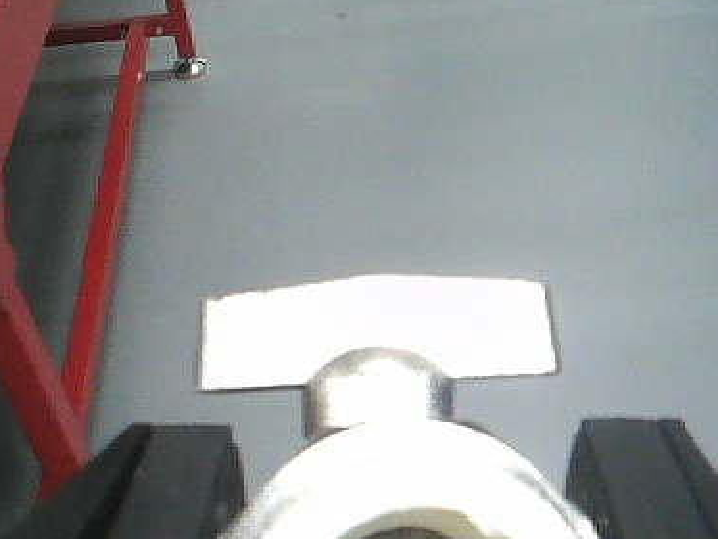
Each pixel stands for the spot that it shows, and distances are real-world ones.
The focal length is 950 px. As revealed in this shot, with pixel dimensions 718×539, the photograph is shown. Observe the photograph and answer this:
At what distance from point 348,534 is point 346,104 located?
7.014ft

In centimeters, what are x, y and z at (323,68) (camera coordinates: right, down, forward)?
(-8.9, -50.3, 233.9)

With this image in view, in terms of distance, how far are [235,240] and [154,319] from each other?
0.804 feet

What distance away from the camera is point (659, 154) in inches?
77.72

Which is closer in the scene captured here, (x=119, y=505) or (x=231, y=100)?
(x=119, y=505)

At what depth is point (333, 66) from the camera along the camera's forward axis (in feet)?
7.690

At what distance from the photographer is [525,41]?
7.859 feet

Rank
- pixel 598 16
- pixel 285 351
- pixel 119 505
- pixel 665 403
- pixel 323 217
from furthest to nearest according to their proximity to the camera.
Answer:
pixel 598 16, pixel 323 217, pixel 665 403, pixel 285 351, pixel 119 505

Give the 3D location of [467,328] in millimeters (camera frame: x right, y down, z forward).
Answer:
(21, 11, 179)

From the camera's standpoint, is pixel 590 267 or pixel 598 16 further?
pixel 598 16

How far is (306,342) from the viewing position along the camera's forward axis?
18.3cm

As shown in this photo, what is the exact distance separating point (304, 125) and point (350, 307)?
1994 mm

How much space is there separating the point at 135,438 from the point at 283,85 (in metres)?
2.207

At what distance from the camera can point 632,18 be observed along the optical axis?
244.4cm

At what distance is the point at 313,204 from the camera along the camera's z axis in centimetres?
192.1

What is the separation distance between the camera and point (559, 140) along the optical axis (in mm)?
2035

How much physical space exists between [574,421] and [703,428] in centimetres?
18.8

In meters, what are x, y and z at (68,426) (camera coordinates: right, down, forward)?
(-0.303, 0.163, 1.017)

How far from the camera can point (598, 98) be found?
2149mm

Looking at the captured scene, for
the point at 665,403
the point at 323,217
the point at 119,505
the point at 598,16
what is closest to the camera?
the point at 119,505

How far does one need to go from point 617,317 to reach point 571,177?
16.16 inches

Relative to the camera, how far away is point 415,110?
2.161m

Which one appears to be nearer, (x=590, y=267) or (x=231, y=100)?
(x=590, y=267)
